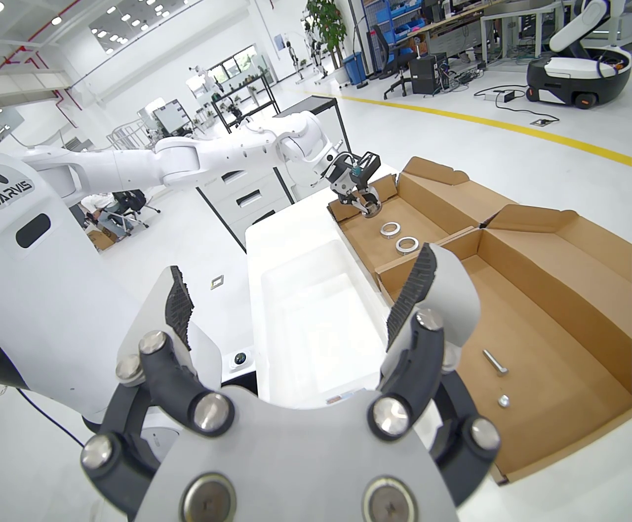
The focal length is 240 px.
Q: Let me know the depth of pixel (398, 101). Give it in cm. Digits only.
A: 331.9
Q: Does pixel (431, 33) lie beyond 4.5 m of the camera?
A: No
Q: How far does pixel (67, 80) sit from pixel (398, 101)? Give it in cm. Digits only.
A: 684.1
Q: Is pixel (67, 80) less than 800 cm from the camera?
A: Yes
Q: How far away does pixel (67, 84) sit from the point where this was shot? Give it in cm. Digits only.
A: 475.5
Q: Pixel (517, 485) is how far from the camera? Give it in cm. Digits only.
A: 23.1
